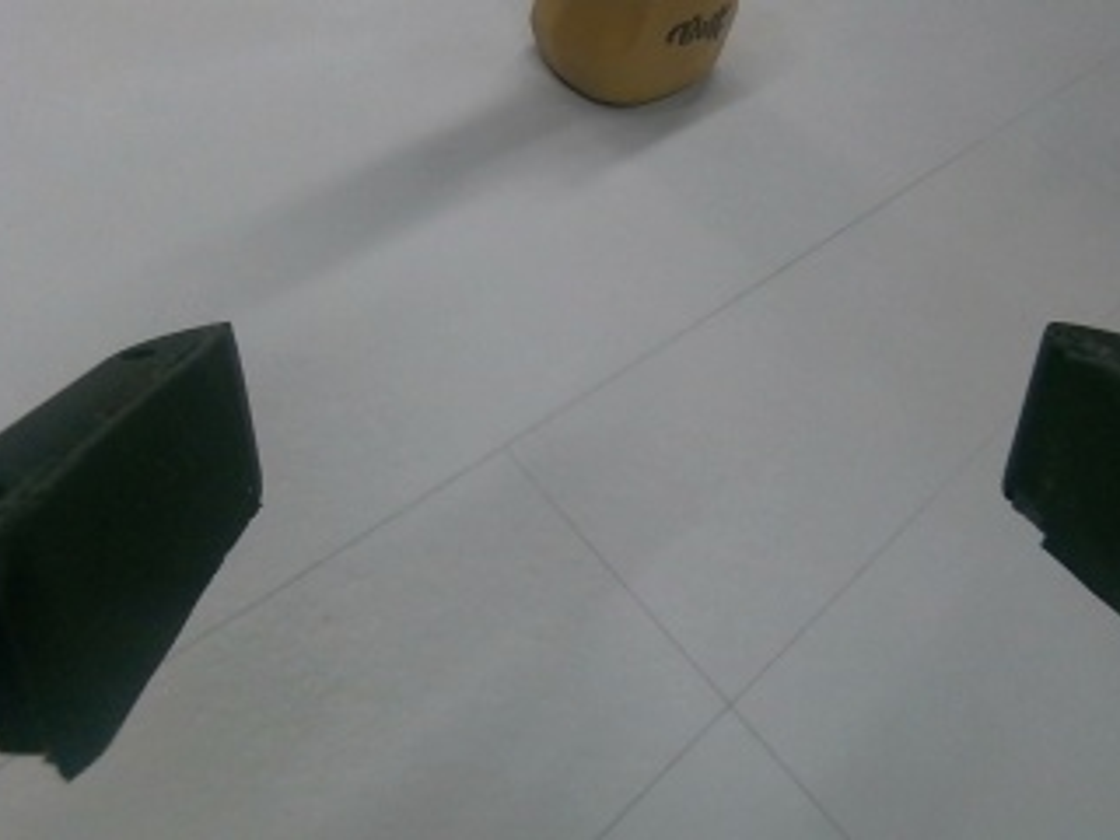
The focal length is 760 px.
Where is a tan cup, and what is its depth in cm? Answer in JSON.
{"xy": [628, 50], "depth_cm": 29.1}
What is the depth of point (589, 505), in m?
0.21
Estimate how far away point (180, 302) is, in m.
0.23
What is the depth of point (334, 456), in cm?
21.0
